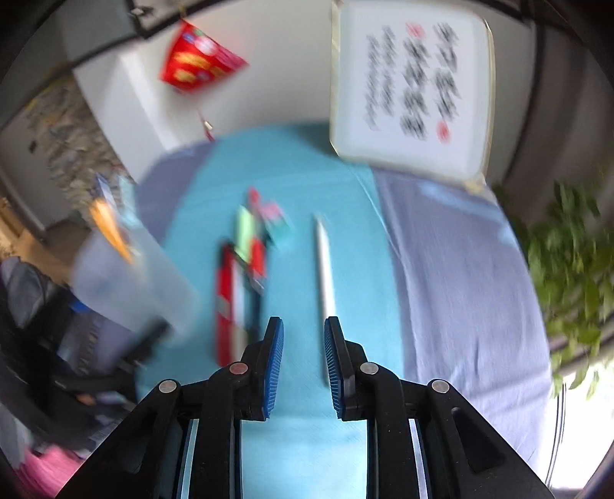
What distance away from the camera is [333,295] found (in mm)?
183

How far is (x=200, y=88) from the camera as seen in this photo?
0.46 m

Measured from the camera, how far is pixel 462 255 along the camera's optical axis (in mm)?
181

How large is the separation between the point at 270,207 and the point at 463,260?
19.4cm

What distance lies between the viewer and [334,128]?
0.845 ft

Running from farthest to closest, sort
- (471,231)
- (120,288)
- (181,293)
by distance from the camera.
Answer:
1. (471,231)
2. (181,293)
3. (120,288)

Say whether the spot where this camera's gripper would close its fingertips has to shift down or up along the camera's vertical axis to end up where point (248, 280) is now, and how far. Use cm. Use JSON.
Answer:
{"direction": "up", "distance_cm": 2.1}

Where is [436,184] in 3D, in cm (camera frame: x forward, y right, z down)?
(23.1, 15.1, -8.9)

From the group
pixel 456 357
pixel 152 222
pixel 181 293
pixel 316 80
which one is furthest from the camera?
pixel 316 80

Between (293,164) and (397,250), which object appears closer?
(397,250)

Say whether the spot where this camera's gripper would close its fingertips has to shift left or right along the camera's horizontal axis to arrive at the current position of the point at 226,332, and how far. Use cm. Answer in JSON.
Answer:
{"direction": "left", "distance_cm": 6.3}

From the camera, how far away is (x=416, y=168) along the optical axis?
241 mm

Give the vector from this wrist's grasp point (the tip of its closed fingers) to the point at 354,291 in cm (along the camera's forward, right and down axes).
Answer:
(5.2, 3.8, -1.3)

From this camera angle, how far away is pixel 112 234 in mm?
108

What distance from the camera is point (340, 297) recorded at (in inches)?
7.14

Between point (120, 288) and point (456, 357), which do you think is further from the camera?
point (456, 357)

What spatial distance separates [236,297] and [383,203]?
0.17 meters

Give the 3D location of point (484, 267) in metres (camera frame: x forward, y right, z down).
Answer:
(0.170, 0.163, 0.005)

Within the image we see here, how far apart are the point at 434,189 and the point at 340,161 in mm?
120

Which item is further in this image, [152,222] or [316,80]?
[316,80]

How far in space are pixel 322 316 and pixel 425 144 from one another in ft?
0.72

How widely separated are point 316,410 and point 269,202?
20.6 cm

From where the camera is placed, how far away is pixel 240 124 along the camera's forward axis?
0.56 m

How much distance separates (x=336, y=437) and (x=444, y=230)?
0.653 feet

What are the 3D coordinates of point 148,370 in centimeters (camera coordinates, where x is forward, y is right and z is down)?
(16.5, -14.4, 9.9)

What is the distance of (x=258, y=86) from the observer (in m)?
0.46

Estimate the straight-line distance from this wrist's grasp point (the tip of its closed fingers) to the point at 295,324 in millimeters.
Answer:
48
